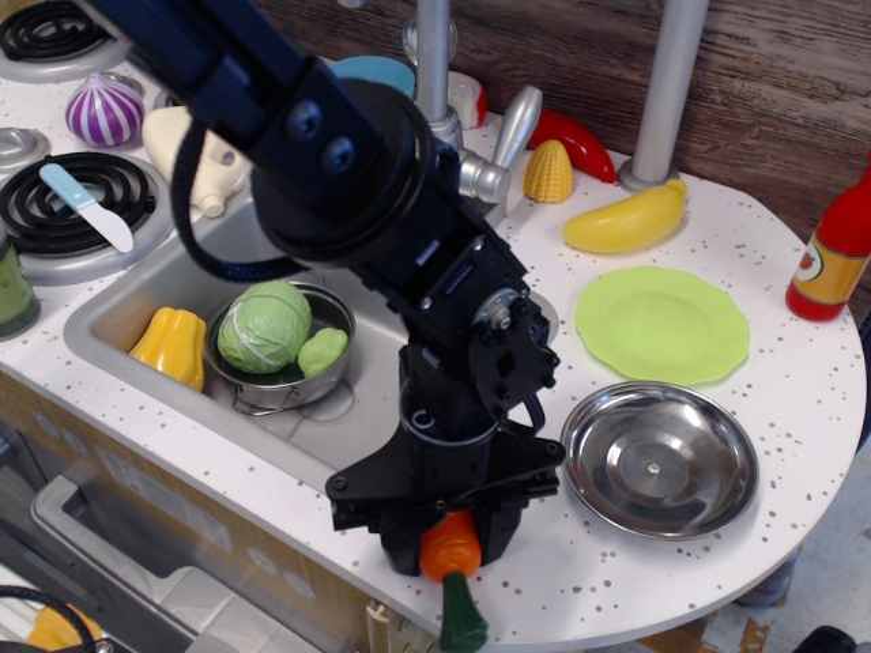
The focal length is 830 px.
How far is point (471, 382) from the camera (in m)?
0.285
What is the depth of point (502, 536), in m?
0.370
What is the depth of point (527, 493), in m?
0.365
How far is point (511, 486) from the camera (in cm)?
35.7
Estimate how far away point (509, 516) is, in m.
0.357
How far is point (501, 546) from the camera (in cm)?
37.7
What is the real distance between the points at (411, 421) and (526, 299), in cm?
7.5
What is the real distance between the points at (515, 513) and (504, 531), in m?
0.014
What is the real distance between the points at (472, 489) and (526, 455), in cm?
2.9
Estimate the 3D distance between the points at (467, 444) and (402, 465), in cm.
5.4
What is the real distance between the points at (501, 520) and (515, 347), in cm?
11.4
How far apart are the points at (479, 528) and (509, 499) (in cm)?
4.6
